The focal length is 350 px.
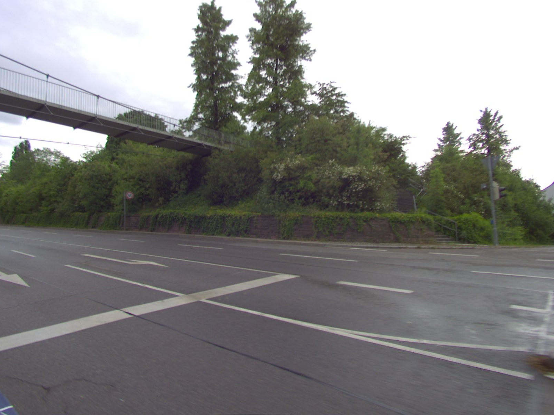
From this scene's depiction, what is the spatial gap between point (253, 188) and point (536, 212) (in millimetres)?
27320

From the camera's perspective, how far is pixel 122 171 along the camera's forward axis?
105ft

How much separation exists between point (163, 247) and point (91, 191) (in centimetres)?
1841

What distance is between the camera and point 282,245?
16.5m

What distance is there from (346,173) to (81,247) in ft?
44.0

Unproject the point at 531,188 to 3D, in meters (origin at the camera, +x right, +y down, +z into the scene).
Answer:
(22.76, -1.63, 32.80)

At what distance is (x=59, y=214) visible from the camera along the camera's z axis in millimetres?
34320

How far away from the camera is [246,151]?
84.9 ft

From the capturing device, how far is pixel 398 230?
16.6m

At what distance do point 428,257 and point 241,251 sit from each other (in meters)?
6.90

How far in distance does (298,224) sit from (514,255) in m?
8.57

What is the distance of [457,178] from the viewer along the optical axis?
2584 cm

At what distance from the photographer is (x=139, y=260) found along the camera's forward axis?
11.2m

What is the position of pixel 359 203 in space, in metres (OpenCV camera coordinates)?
(4.14, -0.22, 17.83)

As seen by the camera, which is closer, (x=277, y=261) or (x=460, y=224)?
(x=277, y=261)

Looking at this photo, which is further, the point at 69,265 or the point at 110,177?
the point at 110,177

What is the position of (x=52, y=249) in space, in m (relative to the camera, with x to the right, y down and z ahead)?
(-9.95, 1.83, 14.61)

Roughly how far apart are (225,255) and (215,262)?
5.81ft

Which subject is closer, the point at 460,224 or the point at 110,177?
the point at 460,224

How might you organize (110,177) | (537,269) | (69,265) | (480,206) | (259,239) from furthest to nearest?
(110,177)
(480,206)
(259,239)
(69,265)
(537,269)

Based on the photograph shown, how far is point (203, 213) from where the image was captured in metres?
21.3

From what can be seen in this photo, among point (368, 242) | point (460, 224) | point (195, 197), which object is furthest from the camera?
point (195, 197)

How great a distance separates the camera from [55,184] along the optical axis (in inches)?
1473
